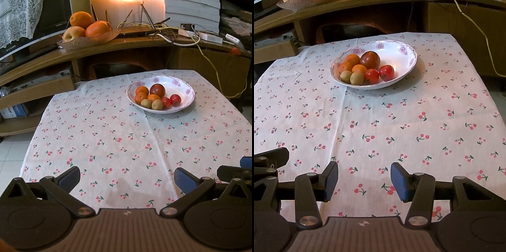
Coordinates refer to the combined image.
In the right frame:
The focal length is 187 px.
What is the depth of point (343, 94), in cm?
36.4
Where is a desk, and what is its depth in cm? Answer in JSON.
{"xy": [414, 119], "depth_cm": 28.5}
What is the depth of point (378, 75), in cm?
34.6
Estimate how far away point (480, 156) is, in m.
0.217
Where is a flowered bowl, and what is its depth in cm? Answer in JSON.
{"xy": [404, 62], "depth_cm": 37.7}
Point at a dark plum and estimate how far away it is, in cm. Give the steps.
Position in the image: (370, 59)
Endpoints: (360, 59), (380, 60)
Size in the image = √((380 − 360)² + (60 − 59)²) = 20 px
Physical size ≈ 4.1 cm
Distance from the camera = focal length × physical size / size in the image = 187 × 4.1 / 20 = 38.3 cm
